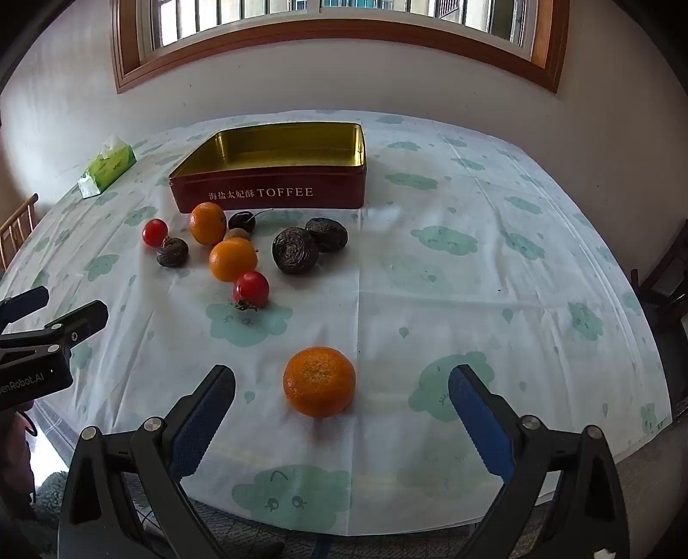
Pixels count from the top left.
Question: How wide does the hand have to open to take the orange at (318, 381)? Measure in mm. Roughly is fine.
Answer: The orange at (318, 381) is approximately 40 millimeters in width.

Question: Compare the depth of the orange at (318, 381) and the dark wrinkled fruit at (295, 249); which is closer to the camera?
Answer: Of the orange at (318, 381) and the dark wrinkled fruit at (295, 249), the camera is closer to the orange.

